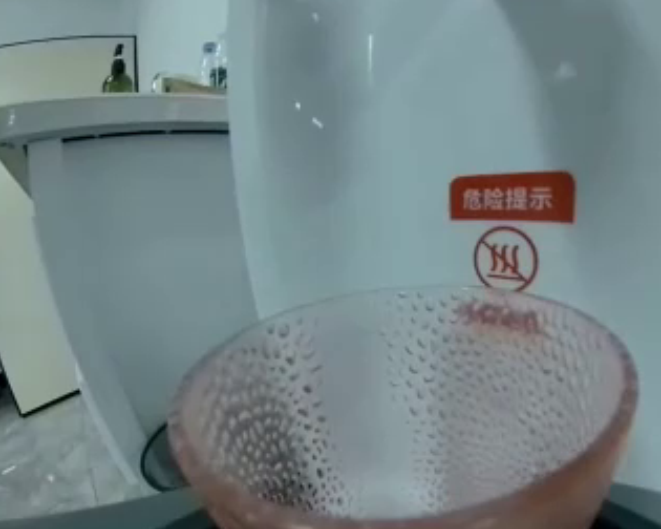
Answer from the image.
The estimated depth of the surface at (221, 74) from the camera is 62.4 cm.
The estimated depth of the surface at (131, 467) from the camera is 42.2 cm.
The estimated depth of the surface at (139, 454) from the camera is 43.6 cm.
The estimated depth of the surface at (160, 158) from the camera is 50.7 cm.
